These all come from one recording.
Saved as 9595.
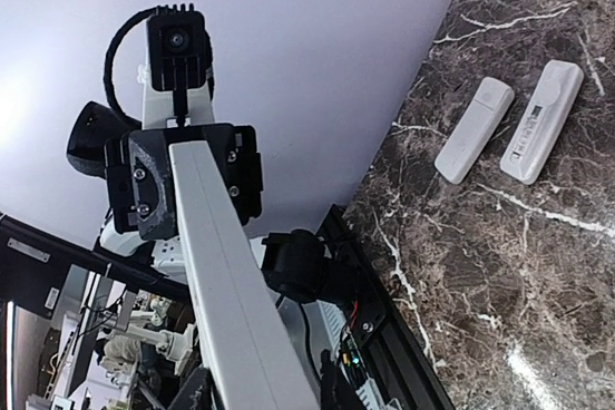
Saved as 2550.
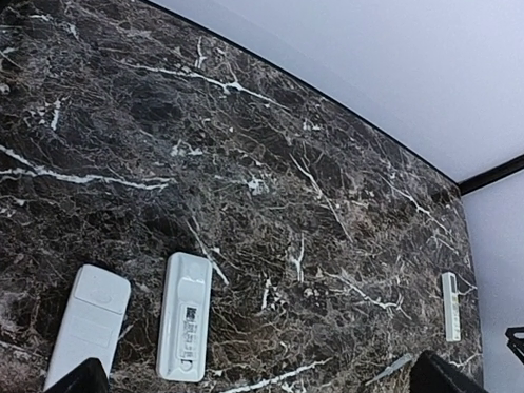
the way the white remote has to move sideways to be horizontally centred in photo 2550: right.
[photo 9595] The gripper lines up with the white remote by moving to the right.
